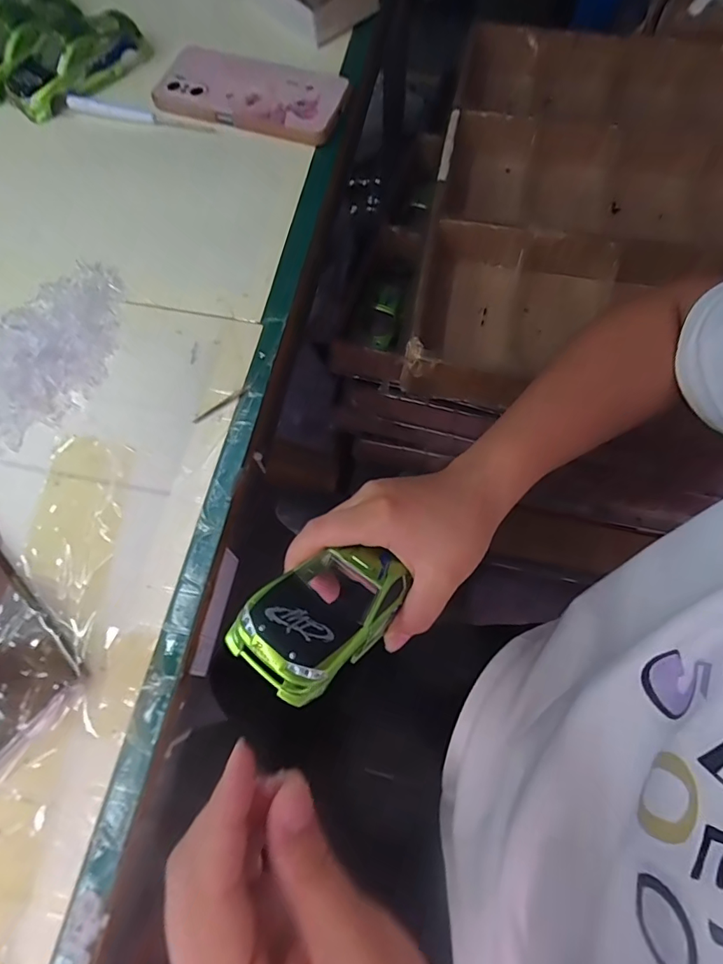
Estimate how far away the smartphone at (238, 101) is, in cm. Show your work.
Opposite edges: (161, 76), (339, 113)
Physical size parallel to the image plane ≈ 15.5 cm
Apparent size = √((339 - 161)² + (113 - 76)²) = 182 px
Focal length ≈ 490 px
Depth = focal length × physical size / apparent size = 490 × 15.5 / 182 = 41.7 cm
